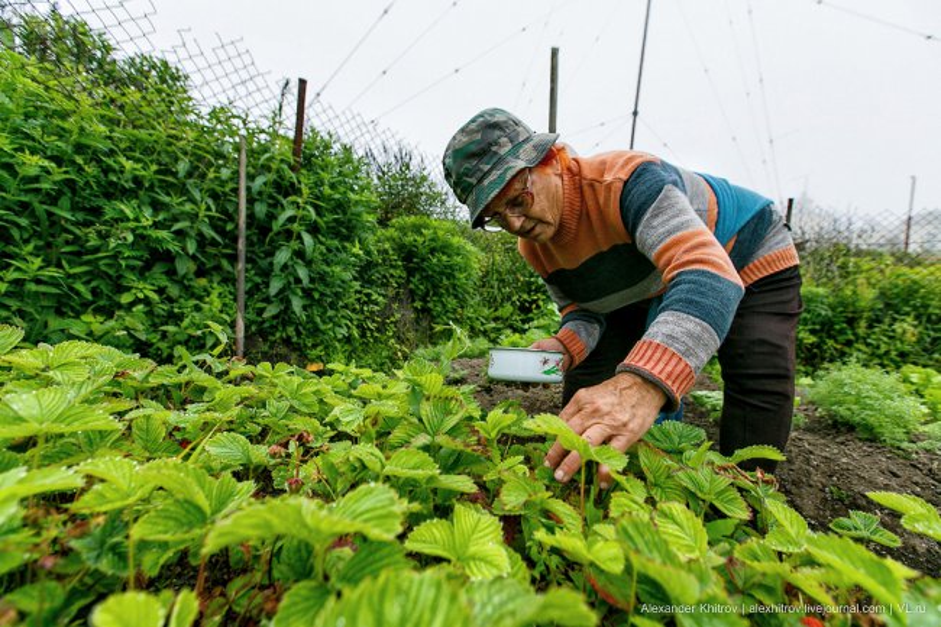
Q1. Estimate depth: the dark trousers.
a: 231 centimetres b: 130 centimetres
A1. b

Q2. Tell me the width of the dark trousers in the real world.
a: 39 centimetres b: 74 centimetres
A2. a

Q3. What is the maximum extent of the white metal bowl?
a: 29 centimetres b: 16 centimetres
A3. b

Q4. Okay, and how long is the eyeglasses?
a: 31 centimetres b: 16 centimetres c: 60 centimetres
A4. b

